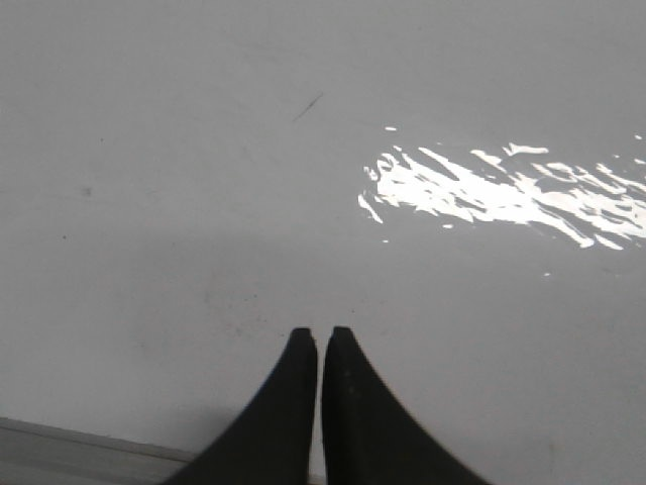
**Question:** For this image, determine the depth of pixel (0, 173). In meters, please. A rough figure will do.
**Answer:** 0.19 m.

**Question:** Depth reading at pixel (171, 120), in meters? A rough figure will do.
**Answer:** 0.19 m.

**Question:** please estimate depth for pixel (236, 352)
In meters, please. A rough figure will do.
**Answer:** 0.17 m.

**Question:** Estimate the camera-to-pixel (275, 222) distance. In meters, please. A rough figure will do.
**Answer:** 0.18 m.

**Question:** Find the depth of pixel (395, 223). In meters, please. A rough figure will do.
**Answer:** 0.18 m.

